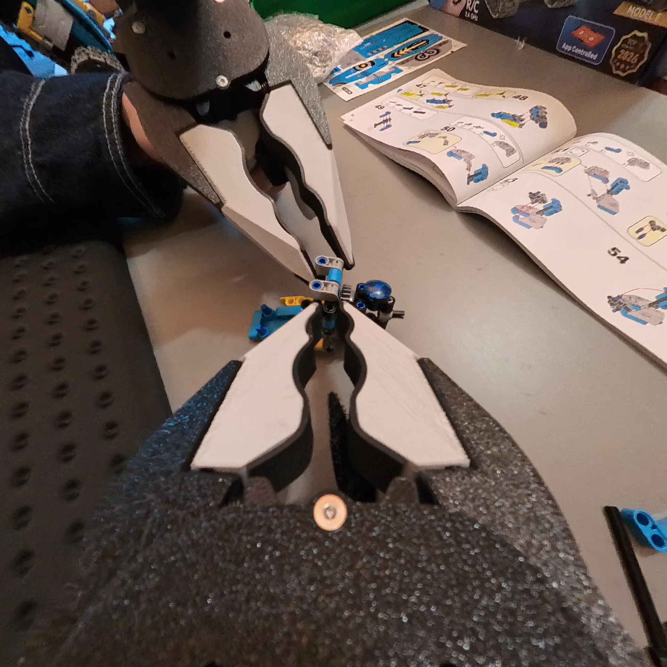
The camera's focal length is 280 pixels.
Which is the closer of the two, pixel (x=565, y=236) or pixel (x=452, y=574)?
pixel (x=452, y=574)
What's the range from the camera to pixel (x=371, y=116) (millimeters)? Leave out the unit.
296
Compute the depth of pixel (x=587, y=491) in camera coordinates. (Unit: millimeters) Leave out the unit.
136
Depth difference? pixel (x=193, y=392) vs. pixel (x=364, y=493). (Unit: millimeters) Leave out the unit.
41
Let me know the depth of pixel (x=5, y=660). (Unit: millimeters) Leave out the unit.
118
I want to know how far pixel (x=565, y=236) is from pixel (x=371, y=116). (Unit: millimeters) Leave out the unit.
227
